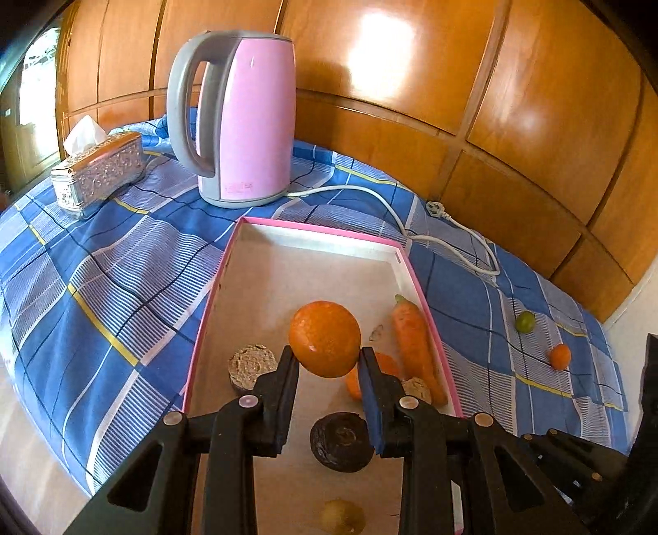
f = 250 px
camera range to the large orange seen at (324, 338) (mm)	102
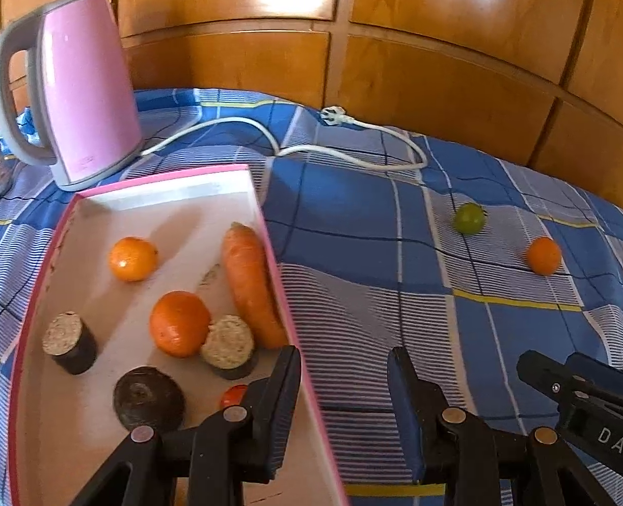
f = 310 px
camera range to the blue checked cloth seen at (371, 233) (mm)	278
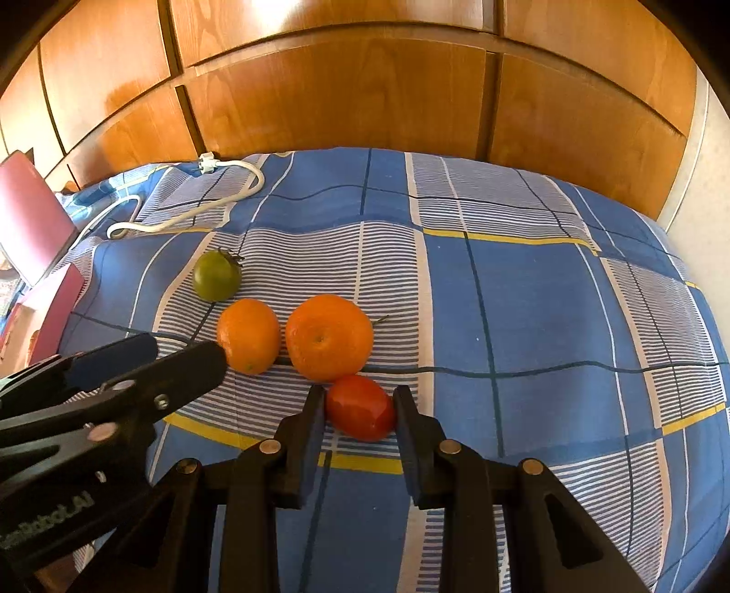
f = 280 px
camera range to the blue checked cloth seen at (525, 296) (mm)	152
